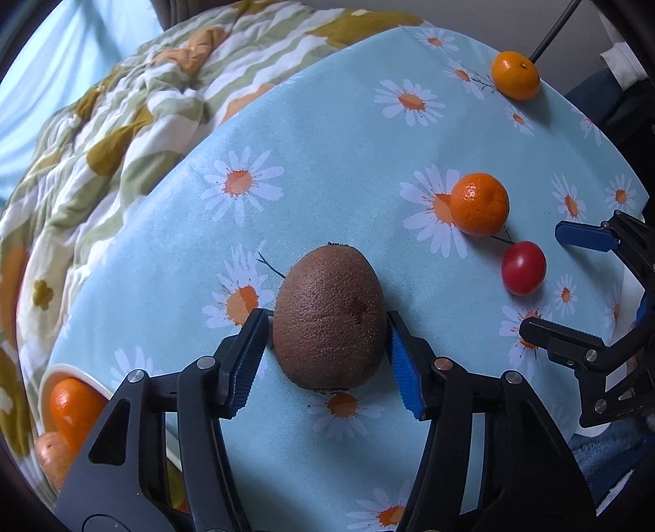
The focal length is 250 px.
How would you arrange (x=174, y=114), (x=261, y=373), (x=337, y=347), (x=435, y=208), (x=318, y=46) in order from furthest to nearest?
(x=318, y=46), (x=174, y=114), (x=435, y=208), (x=261, y=373), (x=337, y=347)

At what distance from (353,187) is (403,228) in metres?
0.038

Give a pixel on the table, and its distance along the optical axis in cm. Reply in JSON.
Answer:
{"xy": [328, 135], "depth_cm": 15.7}

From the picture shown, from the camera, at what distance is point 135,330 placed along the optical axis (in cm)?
12.0

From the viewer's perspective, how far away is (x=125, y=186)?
267 mm

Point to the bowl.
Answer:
(82,379)

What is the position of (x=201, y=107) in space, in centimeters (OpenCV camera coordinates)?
(-24.0, -27.7, 38.7)

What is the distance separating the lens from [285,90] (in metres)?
0.171

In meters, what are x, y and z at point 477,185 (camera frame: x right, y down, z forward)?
(0.080, -0.034, 0.114)

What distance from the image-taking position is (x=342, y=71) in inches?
7.04

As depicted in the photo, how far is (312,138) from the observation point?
156 millimetres

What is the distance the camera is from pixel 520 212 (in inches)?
5.67

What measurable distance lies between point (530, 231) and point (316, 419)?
18.9cm

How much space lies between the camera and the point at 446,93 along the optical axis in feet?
0.575

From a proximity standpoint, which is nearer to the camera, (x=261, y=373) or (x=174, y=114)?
(x=261, y=373)

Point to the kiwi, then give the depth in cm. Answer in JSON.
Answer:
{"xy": [330, 317], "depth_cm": 9.2}

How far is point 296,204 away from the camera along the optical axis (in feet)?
0.466

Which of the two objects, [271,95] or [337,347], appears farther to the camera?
[271,95]

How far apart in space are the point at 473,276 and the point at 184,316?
170mm

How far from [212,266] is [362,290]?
85mm
